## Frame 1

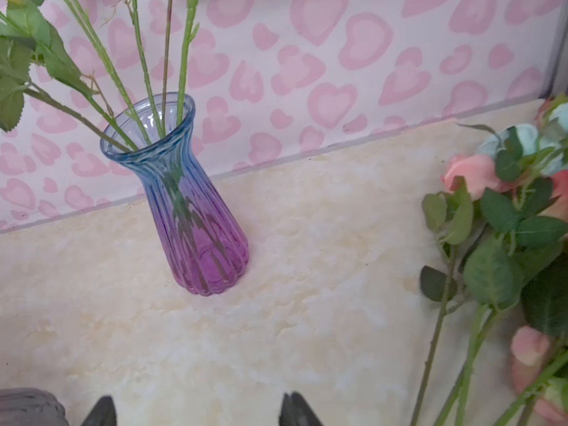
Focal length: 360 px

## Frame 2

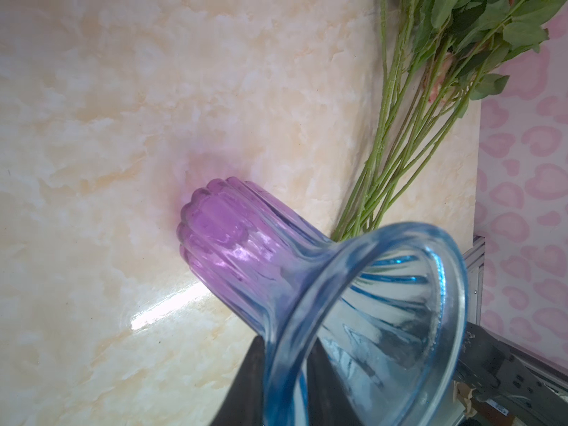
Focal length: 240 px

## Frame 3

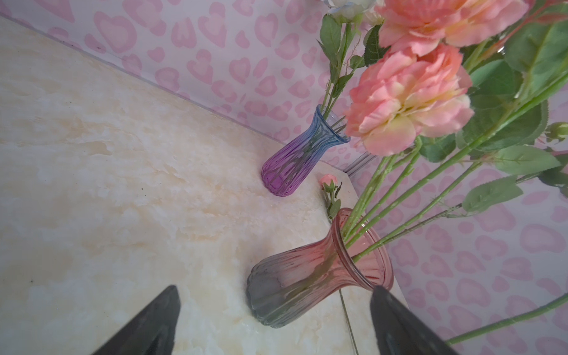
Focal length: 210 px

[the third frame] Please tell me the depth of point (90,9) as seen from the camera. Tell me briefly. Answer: It's 38.8 centimeters away.
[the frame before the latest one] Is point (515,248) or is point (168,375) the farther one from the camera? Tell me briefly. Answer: Point (515,248) is further away.
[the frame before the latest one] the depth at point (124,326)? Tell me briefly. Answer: 24.2 centimeters, roughly.
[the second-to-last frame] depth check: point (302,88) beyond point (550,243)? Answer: No
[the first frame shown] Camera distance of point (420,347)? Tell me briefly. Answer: 37.8 centimeters.
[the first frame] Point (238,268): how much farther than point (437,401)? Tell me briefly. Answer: Something like 9.7 centimeters.
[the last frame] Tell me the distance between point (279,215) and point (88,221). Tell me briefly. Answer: roughly 35.4 centimeters
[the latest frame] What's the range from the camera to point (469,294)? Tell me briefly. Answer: That's 62.7 centimeters.
